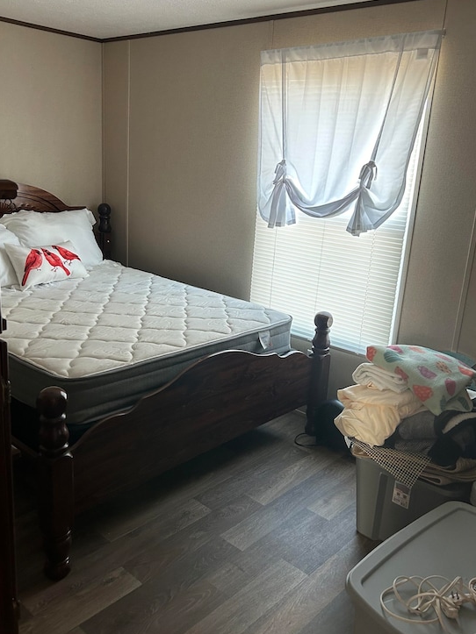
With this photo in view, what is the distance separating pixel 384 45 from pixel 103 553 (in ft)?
8.49

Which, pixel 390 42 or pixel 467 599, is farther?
pixel 390 42

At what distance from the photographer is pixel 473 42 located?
2495 millimetres

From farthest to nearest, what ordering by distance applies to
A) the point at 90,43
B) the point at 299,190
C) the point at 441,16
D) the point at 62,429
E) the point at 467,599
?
the point at 90,43 → the point at 299,190 → the point at 441,16 → the point at 62,429 → the point at 467,599

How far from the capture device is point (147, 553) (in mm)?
2141

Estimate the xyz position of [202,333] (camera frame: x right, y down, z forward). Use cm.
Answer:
(-17, 8, 268)

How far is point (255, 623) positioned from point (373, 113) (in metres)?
2.30

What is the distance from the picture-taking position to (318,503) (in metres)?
2.55

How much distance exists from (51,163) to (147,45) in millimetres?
1061

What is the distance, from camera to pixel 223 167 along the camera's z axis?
359cm

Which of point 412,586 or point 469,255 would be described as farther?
point 469,255

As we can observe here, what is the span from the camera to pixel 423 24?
8.63 feet

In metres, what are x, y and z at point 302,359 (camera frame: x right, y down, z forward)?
(0.34, 0.23, 2.99)

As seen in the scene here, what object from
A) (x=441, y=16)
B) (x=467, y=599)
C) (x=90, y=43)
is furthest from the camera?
(x=90, y=43)

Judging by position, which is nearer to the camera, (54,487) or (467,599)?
(467,599)

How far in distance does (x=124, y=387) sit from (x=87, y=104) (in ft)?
8.97

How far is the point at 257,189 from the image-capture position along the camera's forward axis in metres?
3.35

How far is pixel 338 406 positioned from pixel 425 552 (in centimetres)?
140

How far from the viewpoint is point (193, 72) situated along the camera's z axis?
11.9 ft

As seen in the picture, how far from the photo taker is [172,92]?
3.78m

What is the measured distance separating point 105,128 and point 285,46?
170cm

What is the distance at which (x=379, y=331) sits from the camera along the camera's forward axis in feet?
9.92

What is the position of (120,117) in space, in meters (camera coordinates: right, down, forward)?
(-0.86, -1.47, 4.14)
